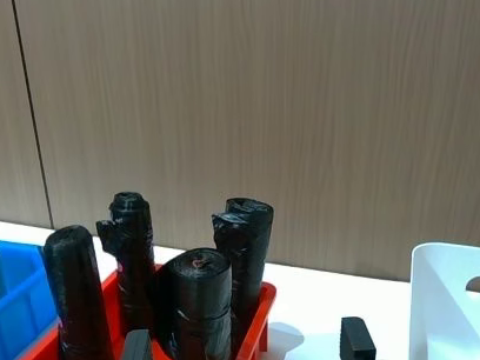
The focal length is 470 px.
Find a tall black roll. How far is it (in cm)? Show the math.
Position in the image: (85, 351)
Opposite edges: (57, 310), (103, 304)
Apparent size = √((103 − 57)² + (310 − 304)²) = 46 px
Actual size ≈ 3.6 cm
Distance = focal length × actual size ÷ apparent size = 470 × 3.6 ÷ 46 = 36.8 cm
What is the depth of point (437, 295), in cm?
47.5
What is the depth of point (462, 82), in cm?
50.9
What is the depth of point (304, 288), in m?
0.606
